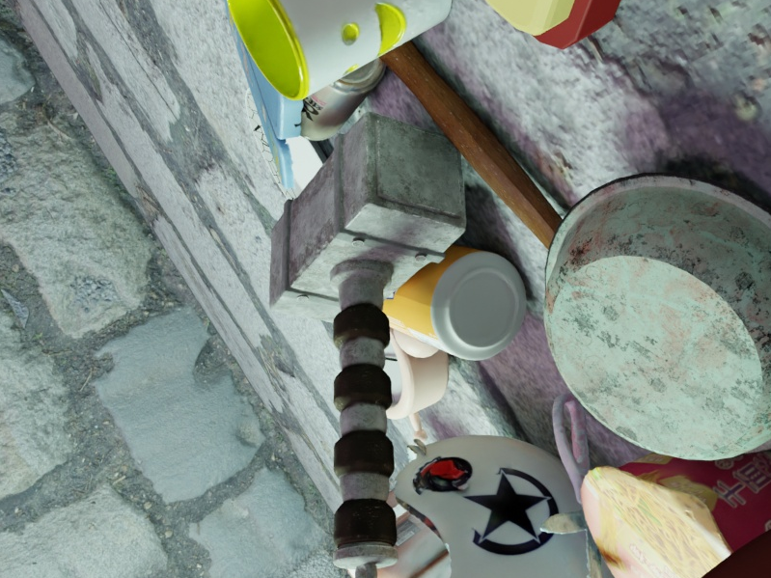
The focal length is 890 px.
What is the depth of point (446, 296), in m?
0.648
